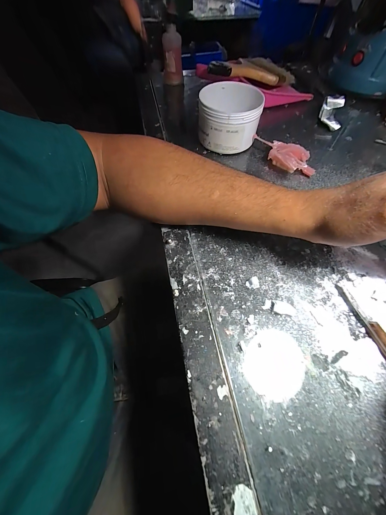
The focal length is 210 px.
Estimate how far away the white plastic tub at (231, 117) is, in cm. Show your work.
Opposite edges: (231, 81), (231, 154)
Actual size ≈ 11.2 cm
Apparent size = 154 - 81 = 73 px
Distance from the camera = focal length · actual size / apparent size = 210 · 11.2 / 73 = 32.2 cm
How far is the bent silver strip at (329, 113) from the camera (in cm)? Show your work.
Opposite edges: (336, 95), (330, 131)
Actual size ≈ 6.4 cm
Apparent size = √((336 - 330)² + (131 - 95)²) = 36 px
Distance from the camera = focal length · actual size / apparent size = 210 · 6.4 / 36 = 37.3 cm
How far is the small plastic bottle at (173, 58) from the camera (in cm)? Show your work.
Opposite edges: (171, 23), (173, 85)
Actual size ≈ 12.5 cm
Apparent size = √((173 - 171)² + (85 - 23)²) = 62 px
Distance from the camera = focal length · actual size / apparent size = 210 · 12.5 / 62 = 42.3 cm
